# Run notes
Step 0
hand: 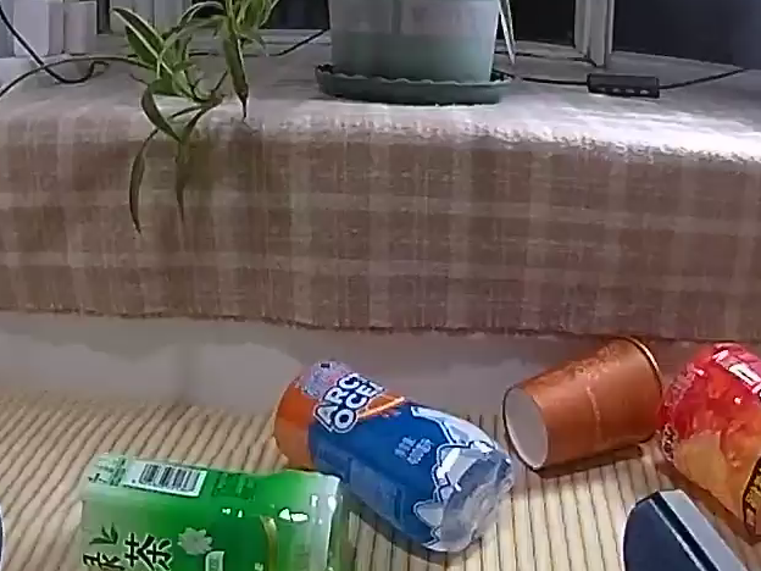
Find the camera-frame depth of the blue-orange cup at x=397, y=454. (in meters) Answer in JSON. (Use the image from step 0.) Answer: {"value_m": 0.361}
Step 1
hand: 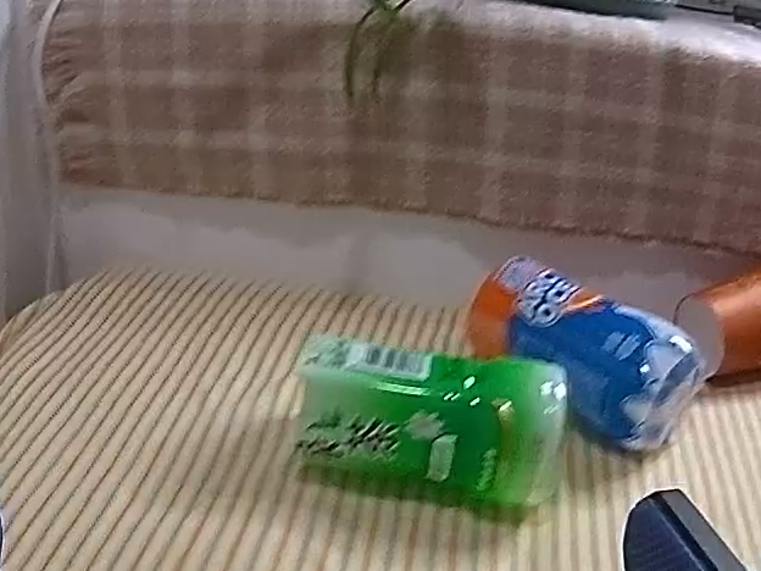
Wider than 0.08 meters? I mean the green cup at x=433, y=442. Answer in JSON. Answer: {"value": false}
